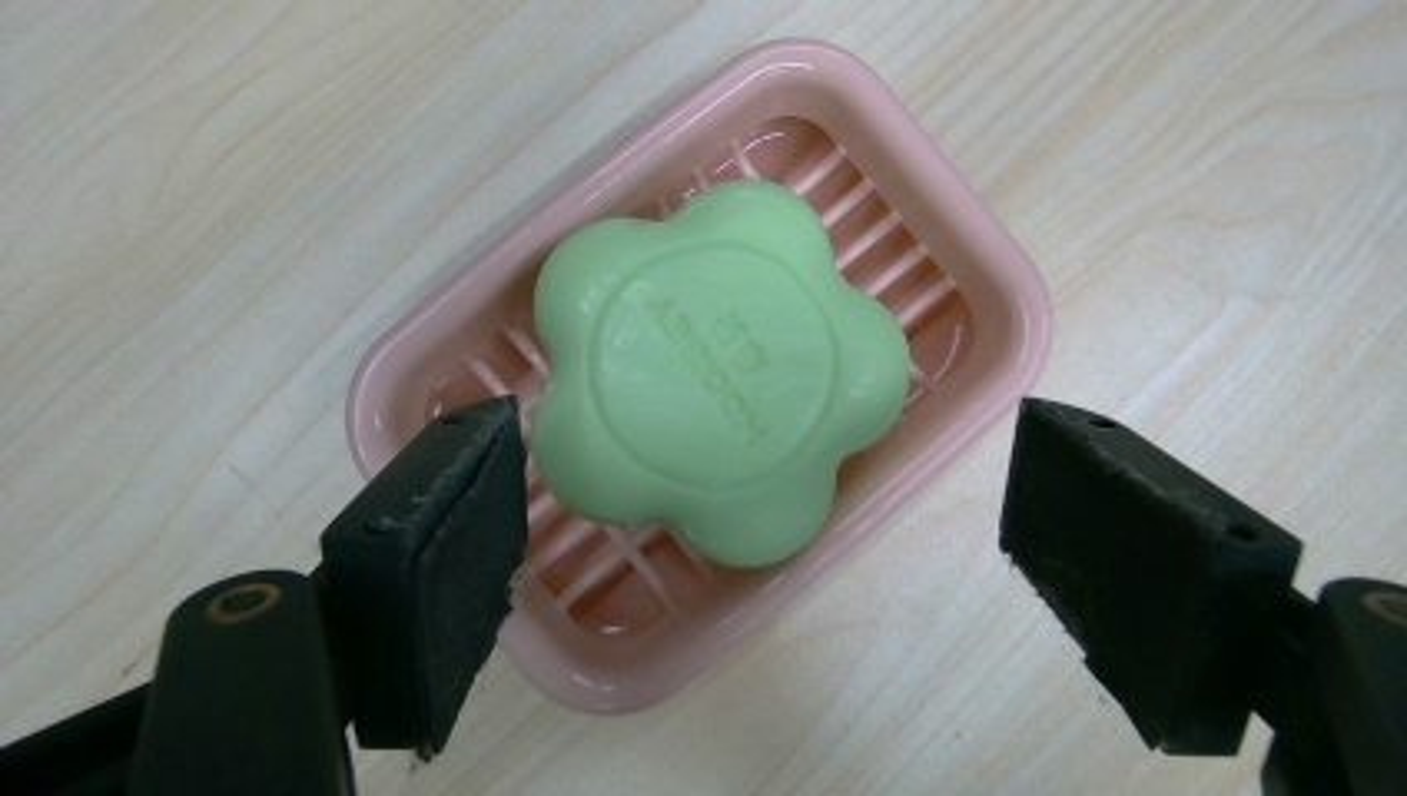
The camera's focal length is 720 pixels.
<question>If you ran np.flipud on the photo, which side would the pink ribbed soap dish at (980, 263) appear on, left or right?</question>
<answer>Right</answer>
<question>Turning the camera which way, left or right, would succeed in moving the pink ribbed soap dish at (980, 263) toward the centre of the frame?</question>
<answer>Right</answer>
